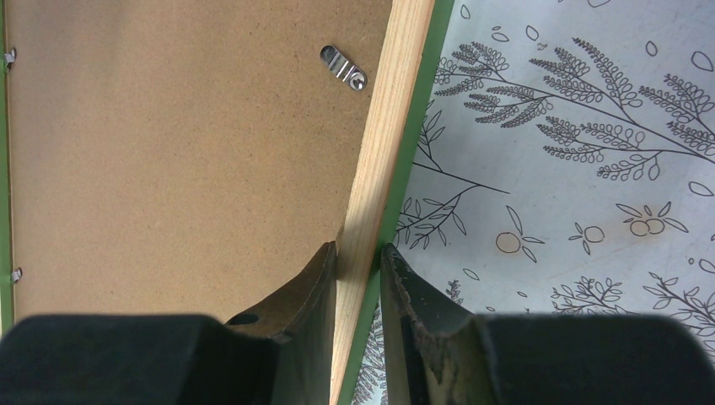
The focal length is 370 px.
Does the TCP fall short of the metal clip at pixel <341, 67> after 30mm along its heading? Write 1 for yes and 0 for no.
1
Lateral offset direction of the green strip at pixel <440, 17> relative to the TCP: left or right?
right
How far does the arm still need to advance before the fingertips are even with the green strip at pixel <440, 17>?
roughly 52mm
